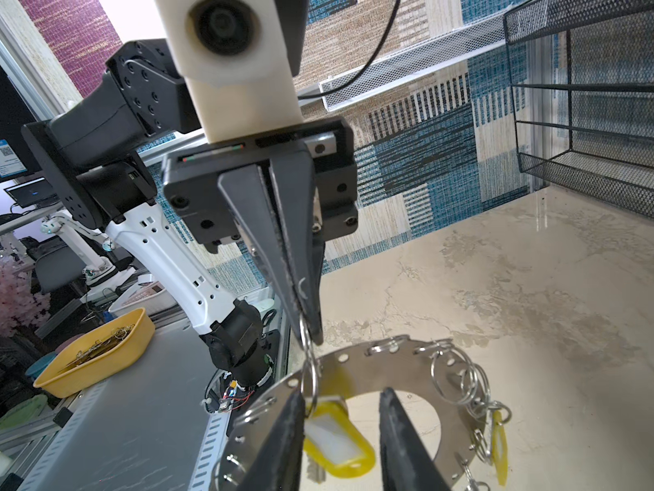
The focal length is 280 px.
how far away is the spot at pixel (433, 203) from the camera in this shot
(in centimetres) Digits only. 74.0
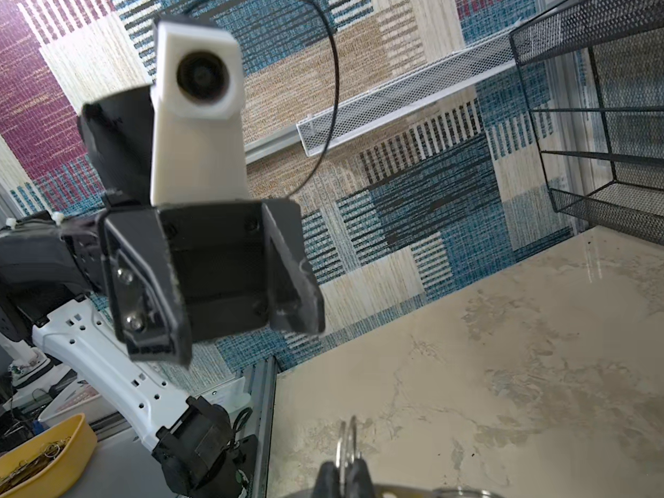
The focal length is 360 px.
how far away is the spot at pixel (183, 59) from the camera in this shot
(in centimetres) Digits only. 16.2
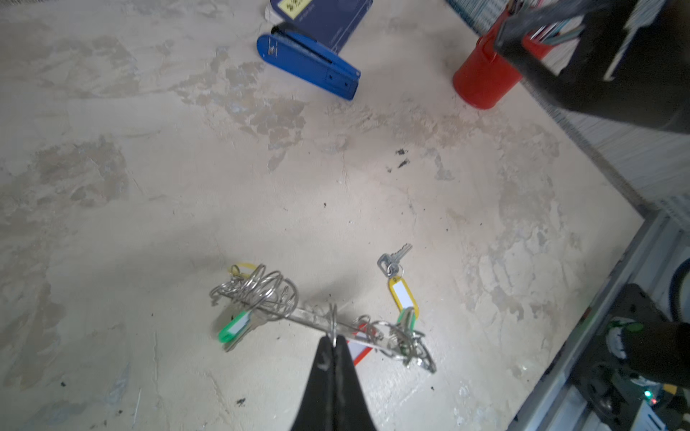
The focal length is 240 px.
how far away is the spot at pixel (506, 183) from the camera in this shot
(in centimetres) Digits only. 38.6
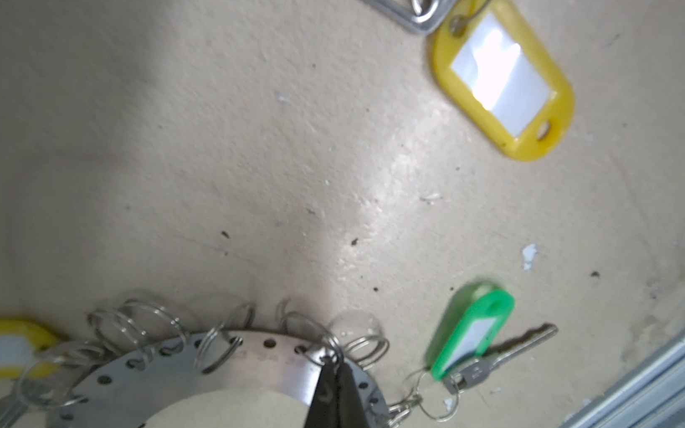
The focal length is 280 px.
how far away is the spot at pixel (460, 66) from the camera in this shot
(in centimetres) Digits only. 7.1
